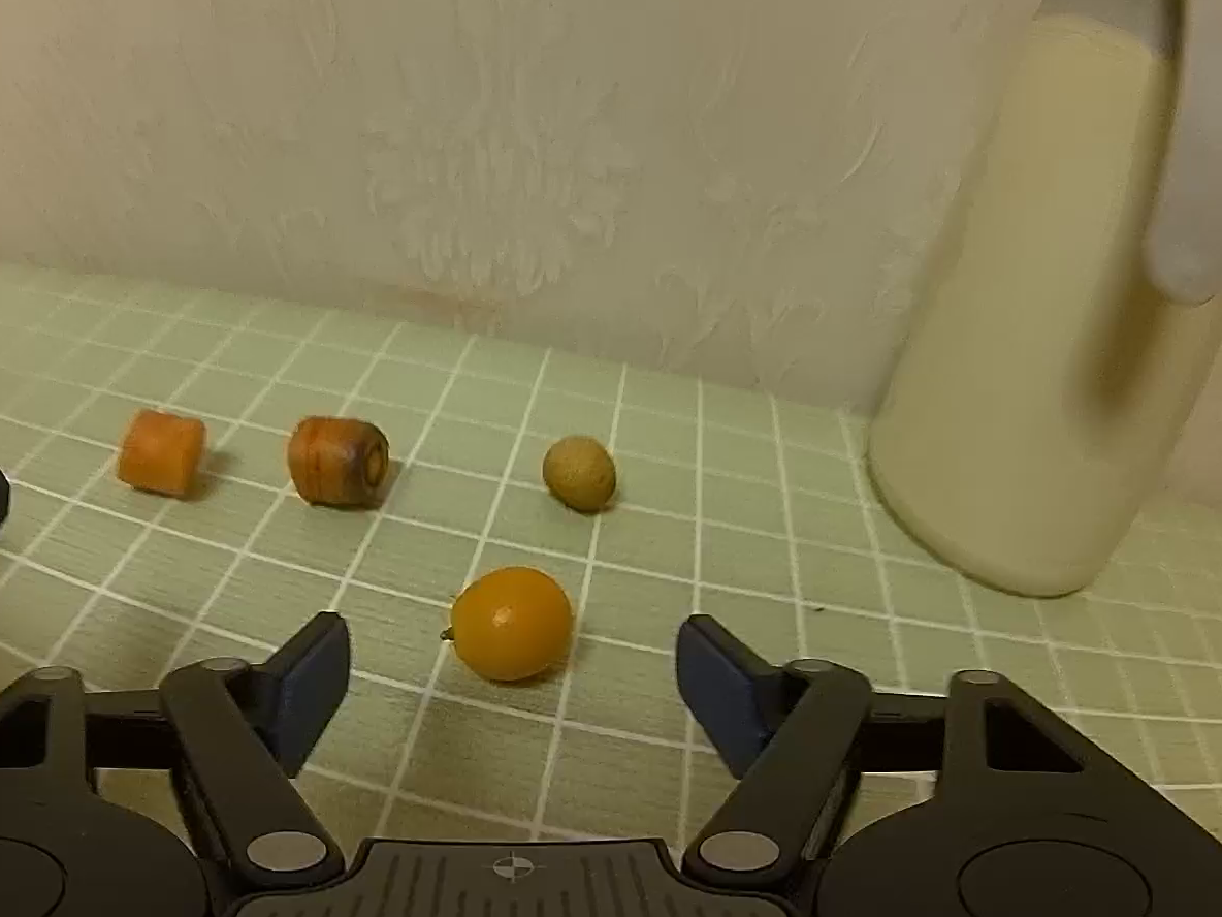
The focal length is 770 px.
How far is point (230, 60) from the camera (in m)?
0.357
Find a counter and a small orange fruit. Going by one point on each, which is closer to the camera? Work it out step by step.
Counter: at (721, 474), depth ≈ 31.8 cm
Small orange fruit: at (512, 624), depth ≈ 20.8 cm
Compare the depths: 20.8 < 31.8
Closer to the camera: small orange fruit
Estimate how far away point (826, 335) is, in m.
0.378
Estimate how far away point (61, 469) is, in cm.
27.1
